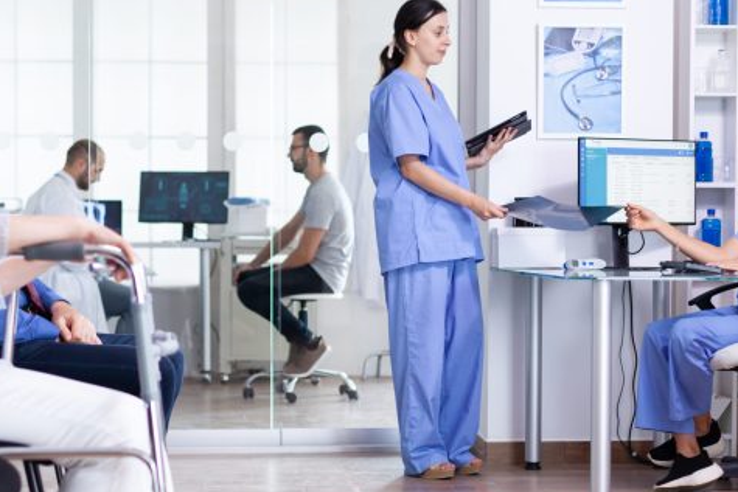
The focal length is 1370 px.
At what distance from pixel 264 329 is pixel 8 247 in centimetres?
327

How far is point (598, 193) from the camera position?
15.3 feet

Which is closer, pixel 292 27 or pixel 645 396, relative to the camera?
pixel 645 396

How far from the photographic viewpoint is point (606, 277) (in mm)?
3980

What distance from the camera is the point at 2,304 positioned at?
284 cm

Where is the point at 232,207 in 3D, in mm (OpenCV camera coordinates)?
(-533, -151, 5332)

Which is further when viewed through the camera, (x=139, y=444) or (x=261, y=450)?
(x=261, y=450)

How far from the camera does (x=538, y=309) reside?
486 centimetres

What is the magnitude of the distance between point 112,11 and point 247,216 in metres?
0.95

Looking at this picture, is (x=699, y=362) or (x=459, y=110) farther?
(x=459, y=110)

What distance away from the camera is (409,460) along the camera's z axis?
4.70 metres

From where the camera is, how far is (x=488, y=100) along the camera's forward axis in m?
5.01

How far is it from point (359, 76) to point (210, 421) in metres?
1.47

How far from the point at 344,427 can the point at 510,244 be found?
105 centimetres

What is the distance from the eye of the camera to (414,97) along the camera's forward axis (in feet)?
15.3

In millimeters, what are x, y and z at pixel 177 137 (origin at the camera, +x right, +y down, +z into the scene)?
(-744, -423, 5322)

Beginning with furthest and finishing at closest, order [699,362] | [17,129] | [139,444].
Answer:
[17,129] → [699,362] → [139,444]

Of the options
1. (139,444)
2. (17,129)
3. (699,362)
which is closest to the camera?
(139,444)

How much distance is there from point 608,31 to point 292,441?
197 cm

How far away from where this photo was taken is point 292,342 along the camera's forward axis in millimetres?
5368

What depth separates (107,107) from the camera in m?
5.29

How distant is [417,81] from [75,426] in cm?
260

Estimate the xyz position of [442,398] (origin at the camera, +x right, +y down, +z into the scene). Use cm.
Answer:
(25, 53, 477)
